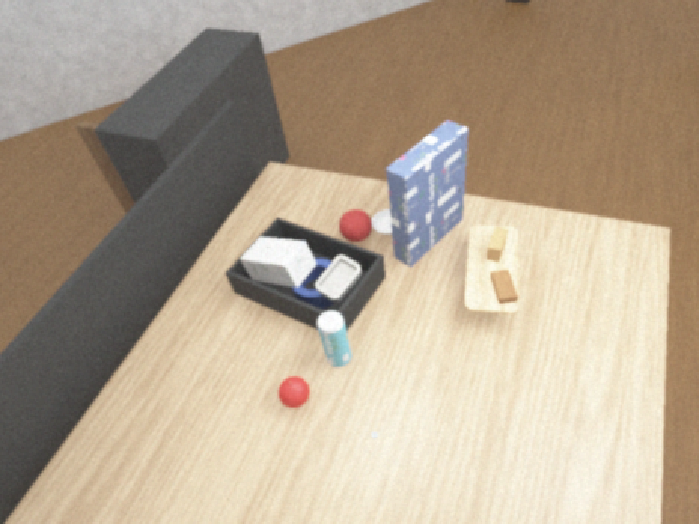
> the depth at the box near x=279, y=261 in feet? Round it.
Approximately 4 feet.
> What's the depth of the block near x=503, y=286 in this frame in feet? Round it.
Approximately 4 feet.
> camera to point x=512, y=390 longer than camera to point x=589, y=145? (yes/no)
No.
